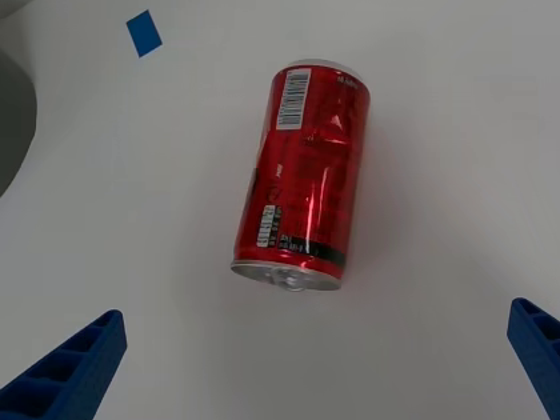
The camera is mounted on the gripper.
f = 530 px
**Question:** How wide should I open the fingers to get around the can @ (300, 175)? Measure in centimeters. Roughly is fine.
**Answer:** 5

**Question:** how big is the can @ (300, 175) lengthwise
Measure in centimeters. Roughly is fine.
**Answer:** 11

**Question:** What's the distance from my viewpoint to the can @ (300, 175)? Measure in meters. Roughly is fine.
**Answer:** 0.23

